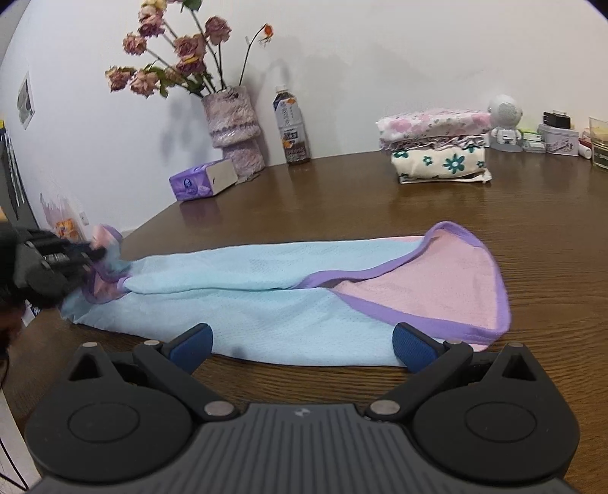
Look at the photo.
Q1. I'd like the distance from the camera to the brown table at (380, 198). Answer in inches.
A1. 14.9 inches

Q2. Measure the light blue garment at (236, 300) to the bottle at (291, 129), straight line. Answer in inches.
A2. 21.2 inches

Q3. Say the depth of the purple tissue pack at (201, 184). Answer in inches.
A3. 23.3 inches

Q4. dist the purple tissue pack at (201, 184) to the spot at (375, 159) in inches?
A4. 15.1 inches

